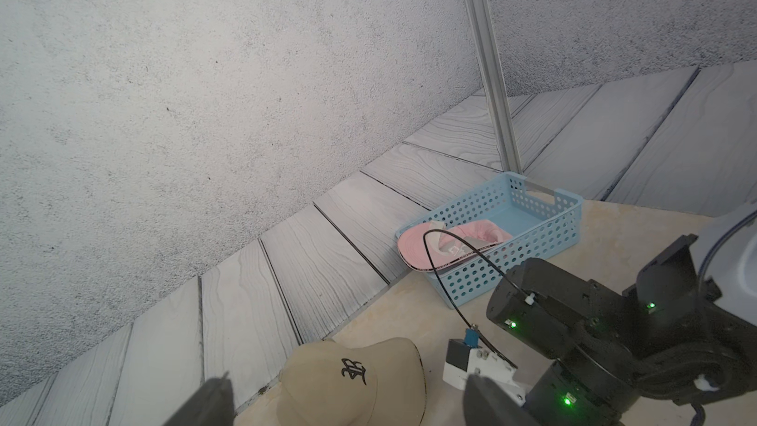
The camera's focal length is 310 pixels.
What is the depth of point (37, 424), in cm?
59.0
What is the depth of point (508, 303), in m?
0.260
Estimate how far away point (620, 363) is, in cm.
23.0
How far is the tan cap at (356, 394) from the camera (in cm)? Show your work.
Actual size ≈ 21.4 cm
Opposite edges: (276, 406), (426, 384)
Size in the image = sqrt((426 - 276)^2 + (406 - 384)^2) = 152 px
Depth = focal length * actual size / size in the image = 310 * 21.4 / 152 = 43.6 cm
